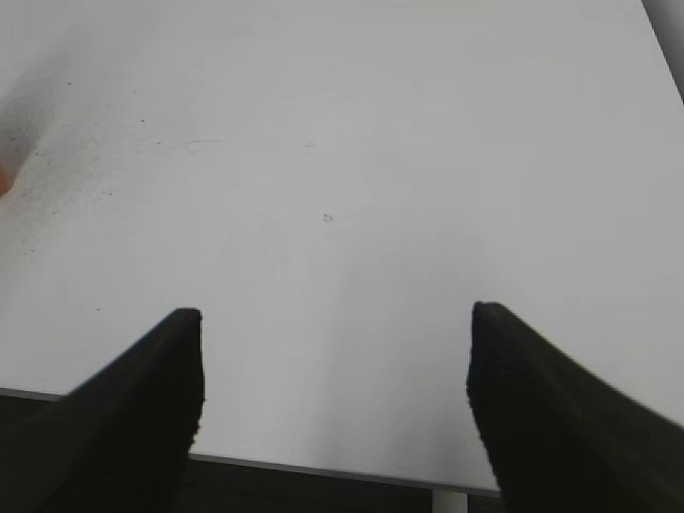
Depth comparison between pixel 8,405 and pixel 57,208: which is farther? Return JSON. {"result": "pixel 57,208"}
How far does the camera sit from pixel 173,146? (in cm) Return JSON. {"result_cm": 47.4}
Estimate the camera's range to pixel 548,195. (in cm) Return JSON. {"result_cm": 44.0}
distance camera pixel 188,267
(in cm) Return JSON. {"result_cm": 39.6}
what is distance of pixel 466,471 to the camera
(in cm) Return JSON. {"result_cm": 31.3}
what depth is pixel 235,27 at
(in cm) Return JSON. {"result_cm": 58.7}
